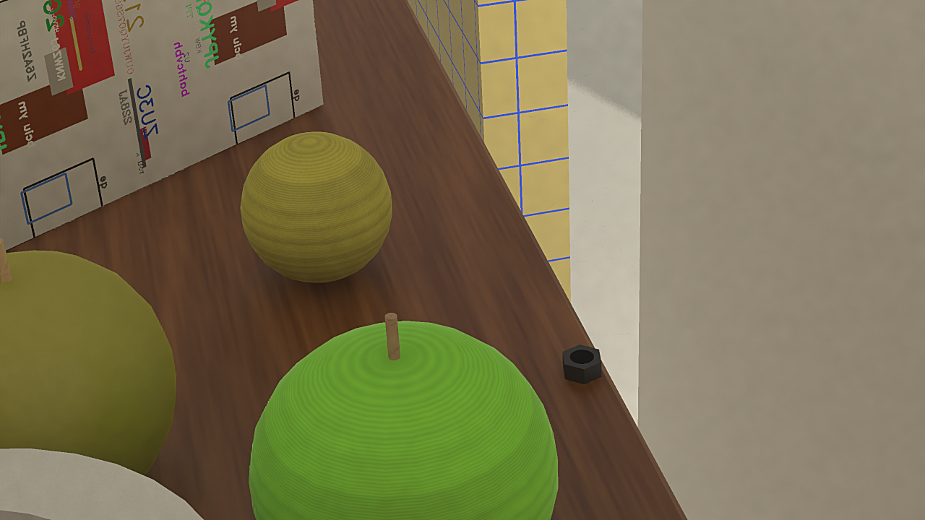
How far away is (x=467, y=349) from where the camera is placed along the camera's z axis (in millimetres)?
351

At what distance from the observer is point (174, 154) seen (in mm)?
536

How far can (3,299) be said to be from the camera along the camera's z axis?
0.370 meters

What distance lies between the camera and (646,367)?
1.361 metres

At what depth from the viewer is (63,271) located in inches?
14.99

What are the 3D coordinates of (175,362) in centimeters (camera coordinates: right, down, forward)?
(-7.7, 2.8, 45.2)

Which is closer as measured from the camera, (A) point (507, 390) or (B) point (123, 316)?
(A) point (507, 390)

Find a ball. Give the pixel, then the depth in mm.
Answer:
(316, 207), 454 mm

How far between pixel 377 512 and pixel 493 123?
130.1cm

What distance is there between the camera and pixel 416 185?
0.526m

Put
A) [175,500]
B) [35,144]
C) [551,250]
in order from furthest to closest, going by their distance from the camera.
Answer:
[551,250] → [35,144] → [175,500]

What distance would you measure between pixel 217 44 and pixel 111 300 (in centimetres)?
17.2

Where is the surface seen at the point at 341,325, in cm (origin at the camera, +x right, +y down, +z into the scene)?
(-3.3, 1.8, 46.3)

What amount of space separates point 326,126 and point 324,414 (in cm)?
23.9

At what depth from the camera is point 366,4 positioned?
64.6 cm

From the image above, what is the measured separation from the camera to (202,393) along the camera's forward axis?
0.439 meters

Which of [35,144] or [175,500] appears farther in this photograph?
[35,144]

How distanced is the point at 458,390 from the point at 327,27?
1.038 ft
